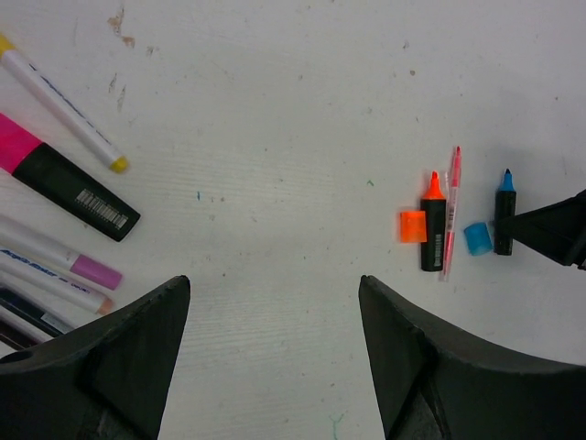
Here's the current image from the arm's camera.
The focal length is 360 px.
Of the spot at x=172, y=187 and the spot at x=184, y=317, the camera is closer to the spot at x=184, y=317.
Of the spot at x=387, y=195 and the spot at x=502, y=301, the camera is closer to the spot at x=387, y=195.
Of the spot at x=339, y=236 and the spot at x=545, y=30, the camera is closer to the spot at x=339, y=236.
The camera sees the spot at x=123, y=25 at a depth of 24.7 cm.
